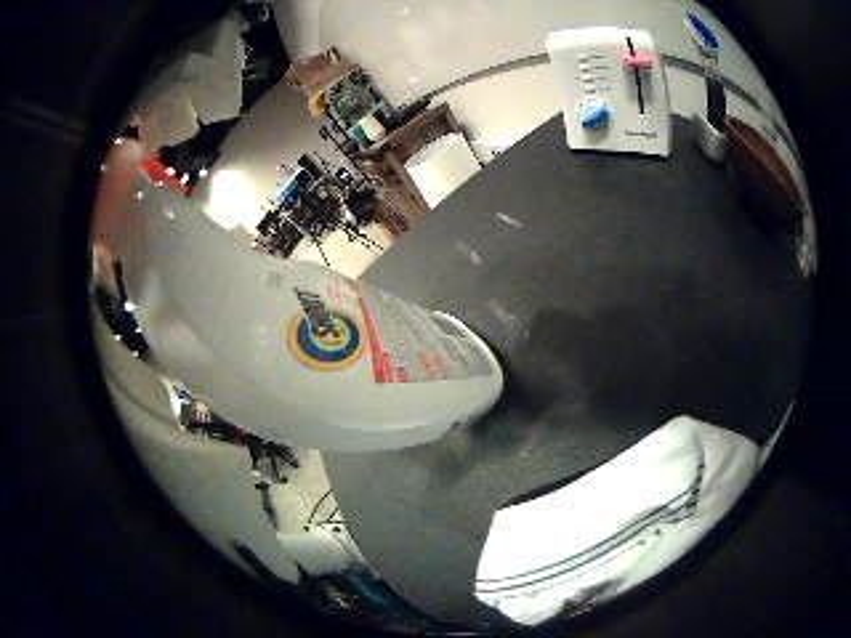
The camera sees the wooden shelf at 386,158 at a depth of 815 mm.
